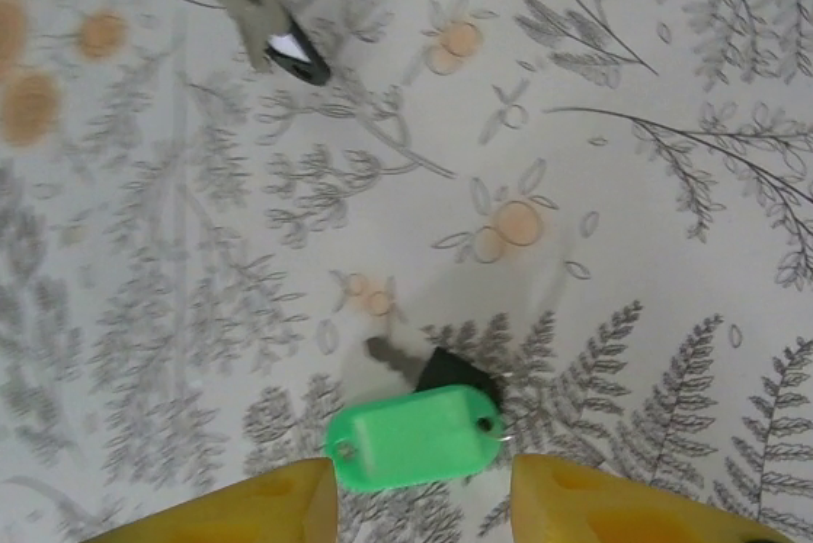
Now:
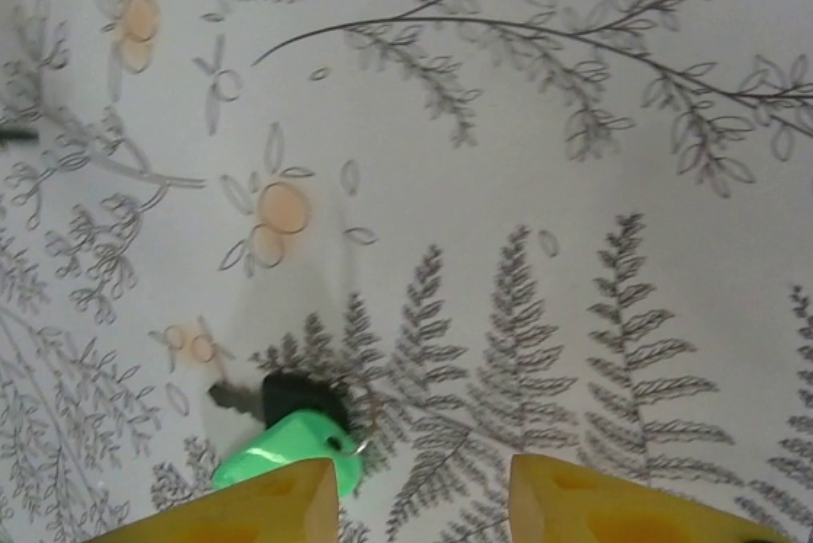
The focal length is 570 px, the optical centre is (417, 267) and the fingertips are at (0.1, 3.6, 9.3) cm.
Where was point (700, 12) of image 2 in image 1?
out of view
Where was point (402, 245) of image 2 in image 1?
[610, 290]
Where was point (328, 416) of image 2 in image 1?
[490, 398]
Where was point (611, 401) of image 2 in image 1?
[740, 478]
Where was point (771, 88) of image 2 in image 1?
out of view
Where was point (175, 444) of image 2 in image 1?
[301, 375]
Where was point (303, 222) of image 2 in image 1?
[530, 240]
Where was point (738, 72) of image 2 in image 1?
out of view
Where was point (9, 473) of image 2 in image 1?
[97, 339]
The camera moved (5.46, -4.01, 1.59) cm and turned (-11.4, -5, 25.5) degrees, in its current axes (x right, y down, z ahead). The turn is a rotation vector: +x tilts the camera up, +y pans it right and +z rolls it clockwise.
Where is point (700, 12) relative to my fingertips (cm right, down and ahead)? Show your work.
Same point in image 1: out of view, so can't triangulate
Depth by eye ~ 9.1 cm
Right of the camera = (x - centre x) * depth / focal length = (700 - 417) * 9.1 / 570 = 4.5 cm
Down from the camera = (y - centre y) * depth / focal length = (12 - 267) * 9.1 / 570 = -4.1 cm
Offset = (right, down, depth) - fingertips = (4.5, -4.1, 9.1) - (0.1, 3.6, 9.3) = (4.4, -7.7, -0.2) cm
Between the fingers? no
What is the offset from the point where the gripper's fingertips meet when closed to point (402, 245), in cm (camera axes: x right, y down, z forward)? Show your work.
Same point in image 1: (610, 290)
Lens distortion: small
With the camera's turn undone = (610, 290) rotated by (11.4, 5, -25.5) degrees = (637, 76)
Parallax in x = 637 - 402 = 235 px
Pixels from centre = 637 - 417 = 220 px
Depth = (focal length * move right - pixels from centre * move ahead) / parallax = (570 * 5.46 - 220 * 1.59) / 235 = (3112.2 - 349.8) / 235 = 2762.4 / 235 = 11.8 cm
Right of the camera = (x - centre x) * depth / focal length = (402 - 417) * 11.8 / 570 = -0.3 cm
Down from the camera = (y - centre y) * depth / focal length = (245 - 267) * 11.8 / 570 = -0.5 cm
Offset = (right, down, depth) - fingertips = (-0.3, -0.5, 11.8) - (0.1, 3.6, 9.3) = (-0.4, -4.1, 2.5) cm
Between the fingers? no
